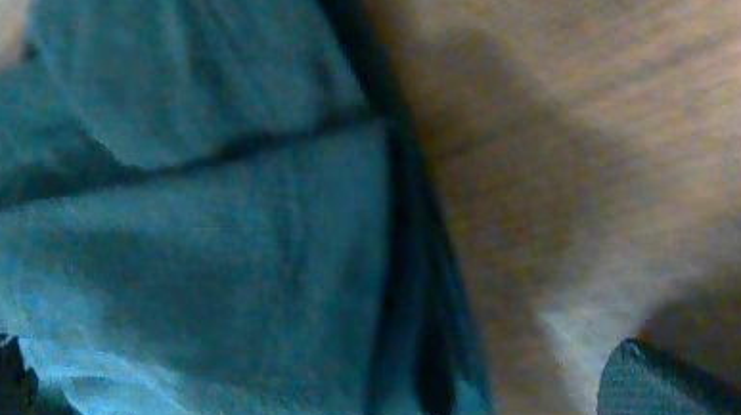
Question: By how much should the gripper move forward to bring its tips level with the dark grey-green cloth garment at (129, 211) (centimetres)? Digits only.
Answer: 5.3

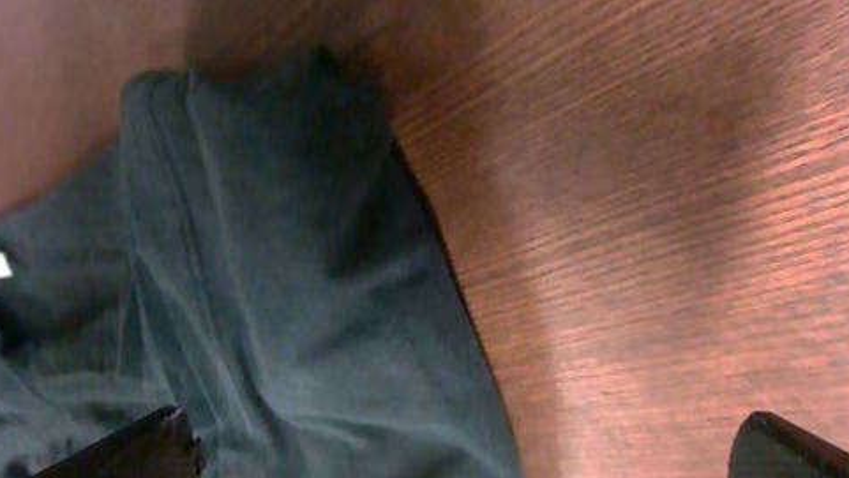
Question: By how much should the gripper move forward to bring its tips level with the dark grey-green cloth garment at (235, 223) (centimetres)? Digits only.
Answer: 7.0

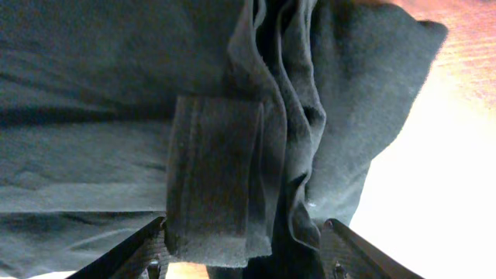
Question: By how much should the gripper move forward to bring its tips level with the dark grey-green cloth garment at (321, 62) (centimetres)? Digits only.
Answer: 4.6

